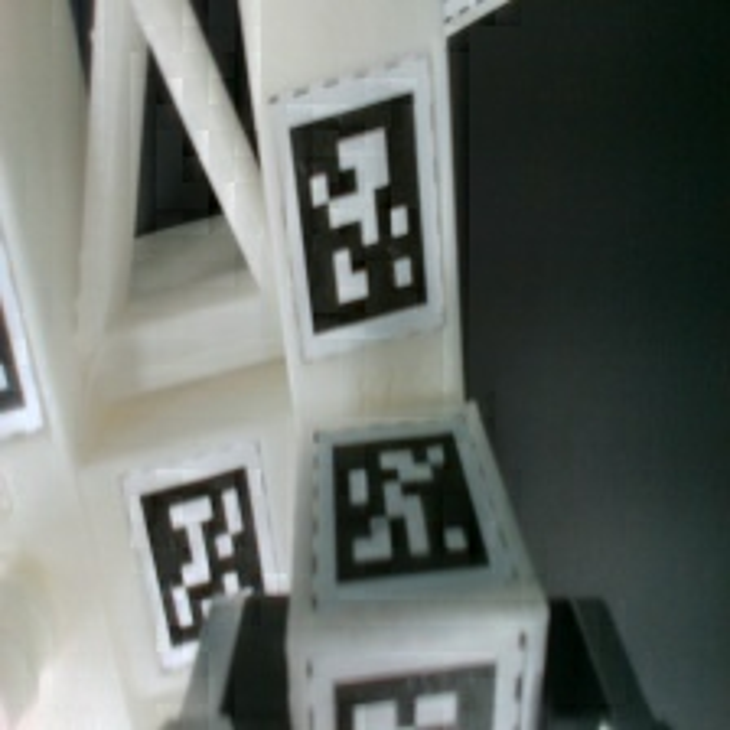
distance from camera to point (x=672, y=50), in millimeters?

178 millimeters

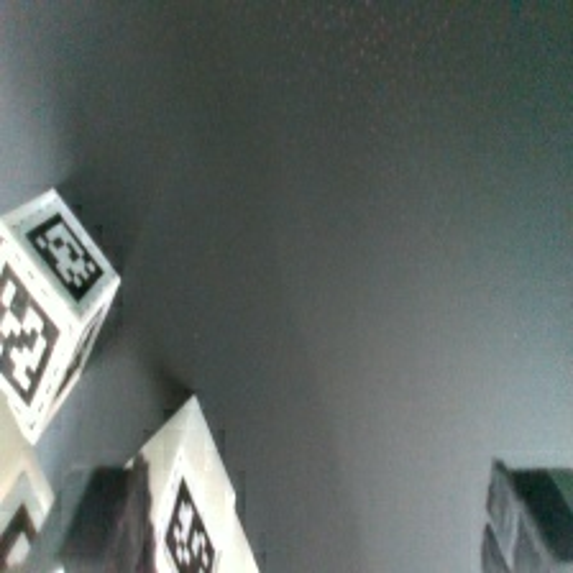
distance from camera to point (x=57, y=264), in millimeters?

132 millimeters

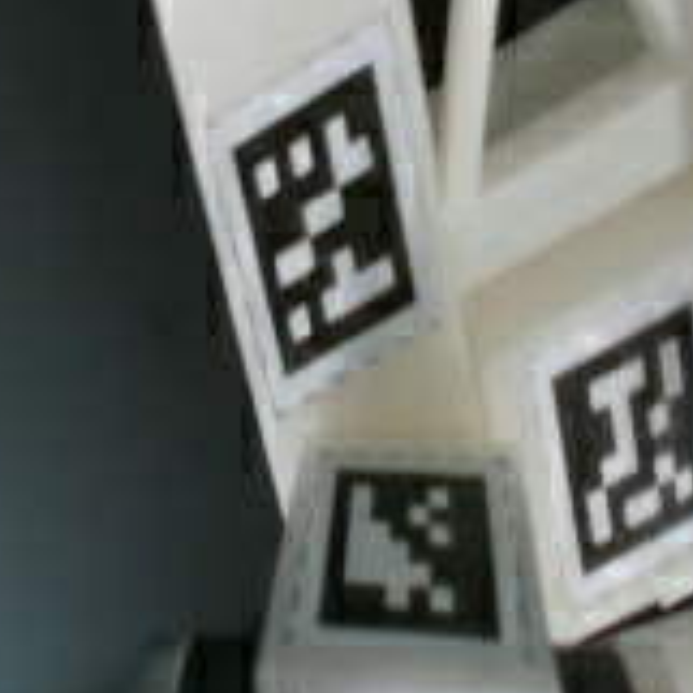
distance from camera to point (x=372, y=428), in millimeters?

105 millimeters

